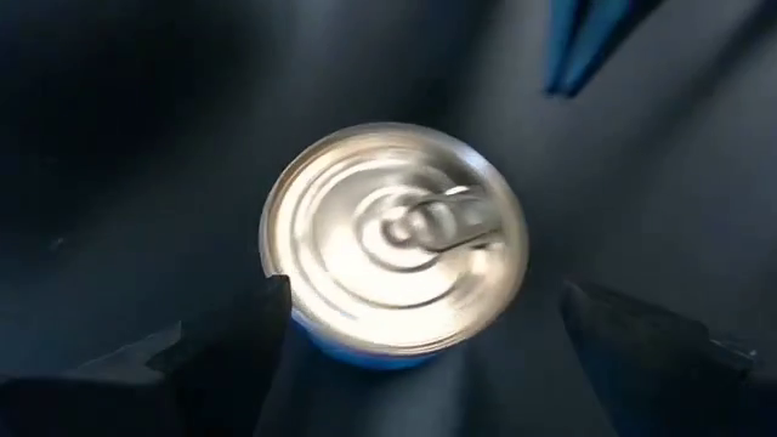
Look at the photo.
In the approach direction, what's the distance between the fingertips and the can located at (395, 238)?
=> 2.3 centimeters
